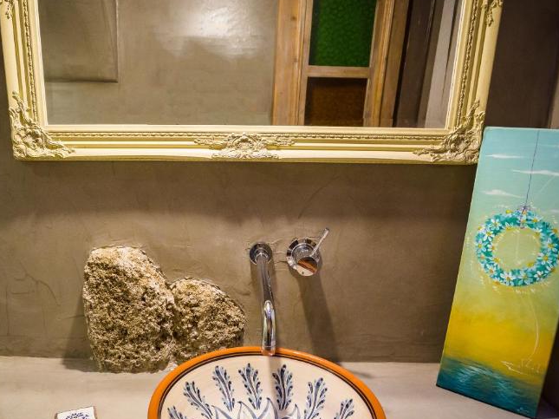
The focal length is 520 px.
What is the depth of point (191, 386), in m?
1.029
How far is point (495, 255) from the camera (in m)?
1.093
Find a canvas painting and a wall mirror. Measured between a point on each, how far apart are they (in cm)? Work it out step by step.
Canvas painting: at (517, 264), depth ≈ 107.1 cm
Wall mirror: at (246, 51), depth ≈ 105.9 cm
Gap in the image plane ≈ 70.7 cm
Depth gap = 107.1 − 105.9 = 1.2 cm
Distance = √(gap in the image plane² + depth gap²) = √(70.7² + 1.2²) = 70.7 cm
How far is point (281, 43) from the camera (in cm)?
105.9
